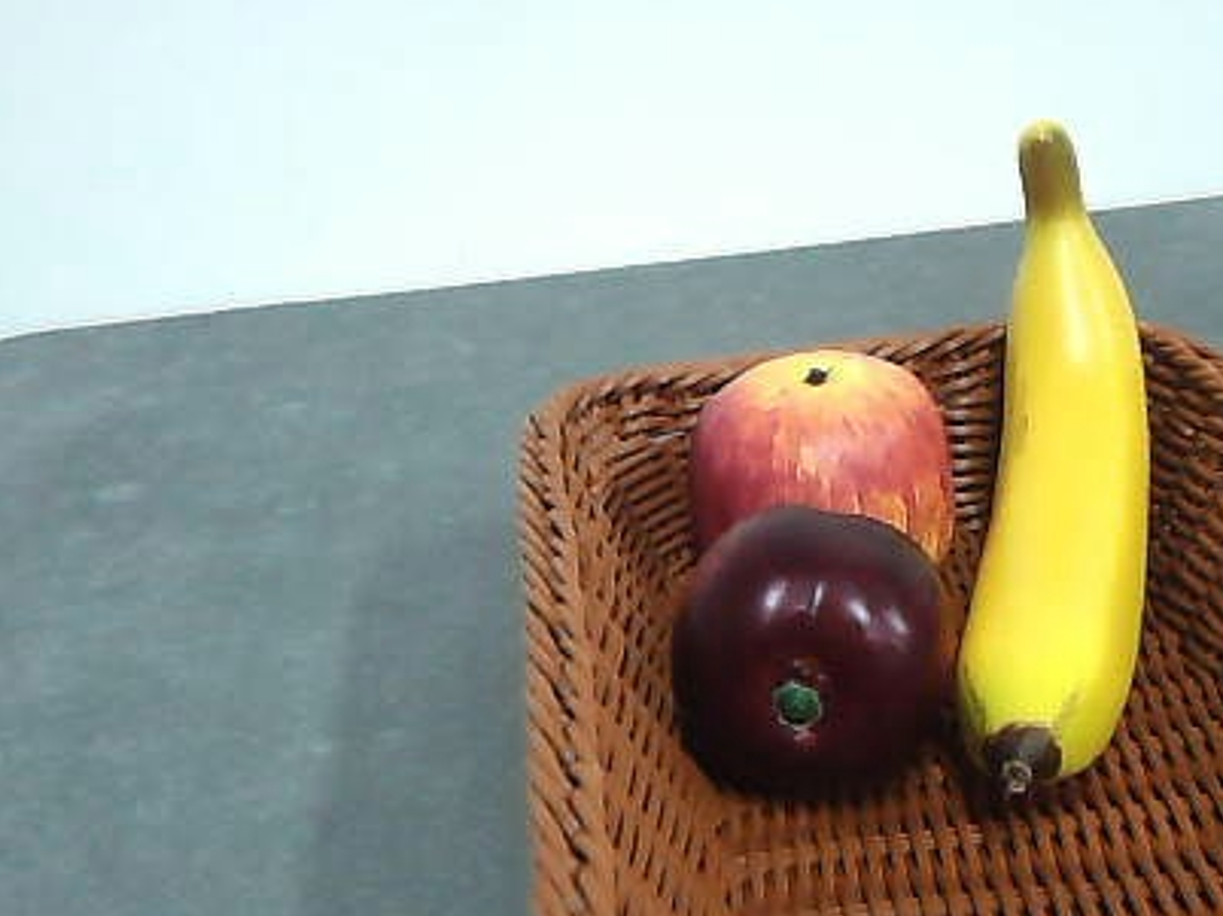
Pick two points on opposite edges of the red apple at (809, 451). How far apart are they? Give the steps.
Real size: about 6.5 cm
Opposite edges: (691, 445), (947, 459)
Size in the image = sqrt((947 - 691)^2 + (459 - 445)^2) = 256 px
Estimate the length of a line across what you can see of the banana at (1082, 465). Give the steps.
Real size: about 3.8 cm
Opposite edges: (998, 455), (1149, 473)
Size in the image = sqrt((1149 - 998)^2 + (473 - 455)^2) = 152 px
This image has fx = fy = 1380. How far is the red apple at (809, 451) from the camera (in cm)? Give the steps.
Depth = focal length * real size / size in the image = 1380 * 6.5 / 256 = 35.0 cm
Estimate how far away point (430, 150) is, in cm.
65.0
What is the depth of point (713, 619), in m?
0.29
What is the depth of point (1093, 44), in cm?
66.3
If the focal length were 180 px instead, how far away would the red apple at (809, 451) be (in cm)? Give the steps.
Depth = focal length * real size / size in the image = 180 * 6.5 / 256 = 4.6 cm
